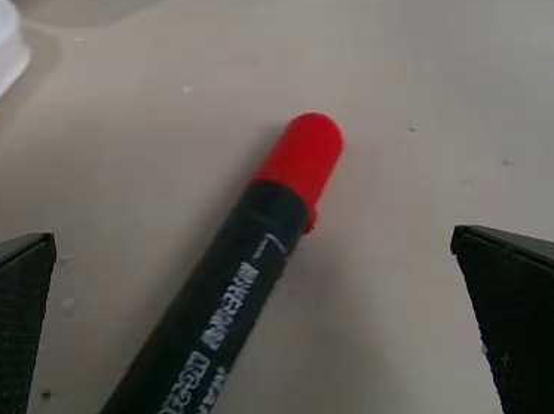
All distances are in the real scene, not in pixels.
How far apart, point to point, are the spot at (323, 333) and the spot at (208, 352)? A rough figure will do. -> Roughly 3 cm in a straight line.
Is the spot at (208, 352) more distant from the camera than 29 cm? Write 1 for yes and 0 for no. -> 0
If I'm looking through this camera, how far away is the spot at (360, 359)? A rough figure will do. -> Roughly 14 cm.
